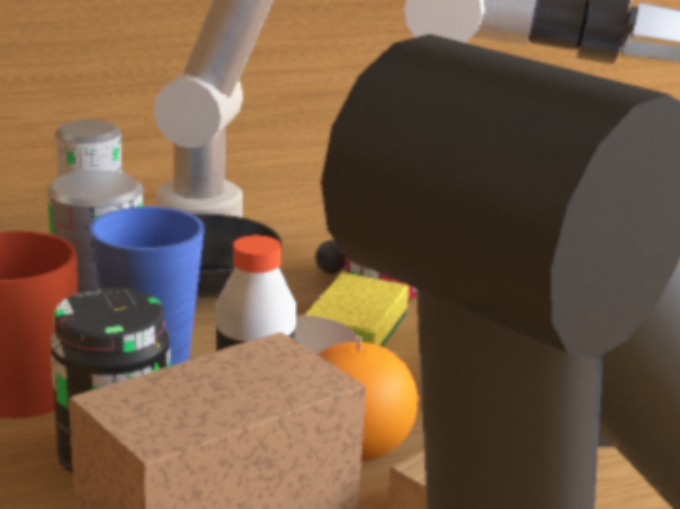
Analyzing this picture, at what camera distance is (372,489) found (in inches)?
30.99

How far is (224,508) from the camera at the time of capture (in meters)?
0.68

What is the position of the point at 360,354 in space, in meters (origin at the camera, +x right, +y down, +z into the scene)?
(0.013, 0.065, 0.795)

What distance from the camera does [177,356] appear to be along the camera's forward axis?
2.919 ft

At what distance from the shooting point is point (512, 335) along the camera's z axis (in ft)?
0.95

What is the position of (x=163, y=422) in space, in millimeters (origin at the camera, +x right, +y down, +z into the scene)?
(-96, 92, 666)

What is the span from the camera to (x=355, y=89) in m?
0.29

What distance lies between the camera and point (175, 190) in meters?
1.15

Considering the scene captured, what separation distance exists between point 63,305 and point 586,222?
1.807ft

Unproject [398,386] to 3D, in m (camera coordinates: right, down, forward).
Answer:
(0.037, 0.085, 0.787)

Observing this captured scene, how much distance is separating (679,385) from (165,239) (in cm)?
62.0

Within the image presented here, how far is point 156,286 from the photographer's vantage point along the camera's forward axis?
850 millimetres

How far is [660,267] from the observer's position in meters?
0.29

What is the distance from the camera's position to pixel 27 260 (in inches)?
34.84
